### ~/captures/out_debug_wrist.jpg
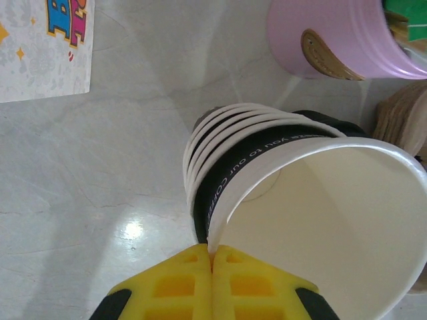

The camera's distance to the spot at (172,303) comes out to 0.058 metres.
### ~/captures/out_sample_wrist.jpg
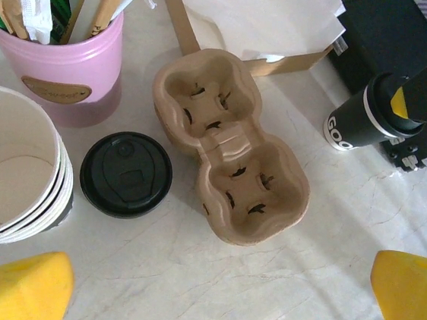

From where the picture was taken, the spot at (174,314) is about 0.329 metres away.
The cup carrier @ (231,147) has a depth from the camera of 0.312 metres.
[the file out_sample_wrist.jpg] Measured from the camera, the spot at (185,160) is 0.382 metres away.
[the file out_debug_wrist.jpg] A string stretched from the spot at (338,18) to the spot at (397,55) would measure 0.040 metres.
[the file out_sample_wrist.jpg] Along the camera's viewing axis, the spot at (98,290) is 0.314 metres out.
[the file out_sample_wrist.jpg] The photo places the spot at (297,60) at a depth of 0.434 metres.
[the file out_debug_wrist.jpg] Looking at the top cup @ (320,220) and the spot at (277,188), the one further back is the spot at (277,188).
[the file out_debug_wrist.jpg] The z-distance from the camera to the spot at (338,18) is 0.149 metres.
